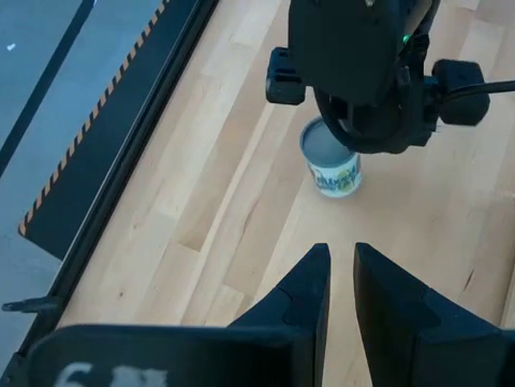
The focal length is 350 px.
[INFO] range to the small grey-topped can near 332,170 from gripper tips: 26.7 cm
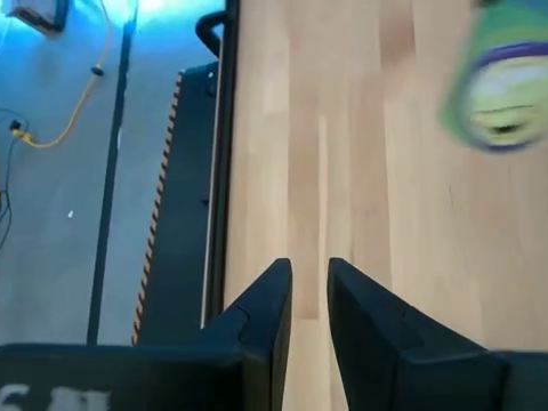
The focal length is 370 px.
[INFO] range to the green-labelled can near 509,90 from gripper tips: 16.2 cm
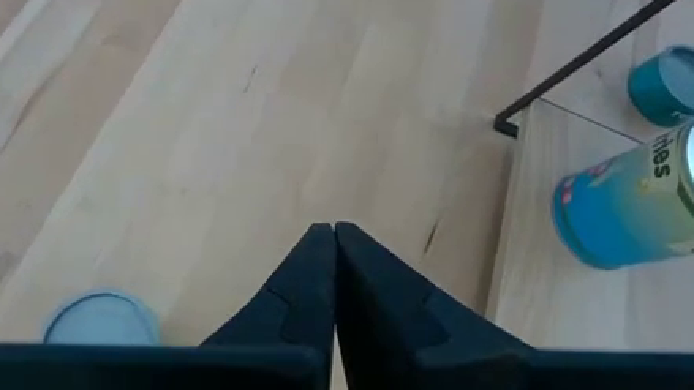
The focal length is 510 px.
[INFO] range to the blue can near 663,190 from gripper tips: 24.8 cm
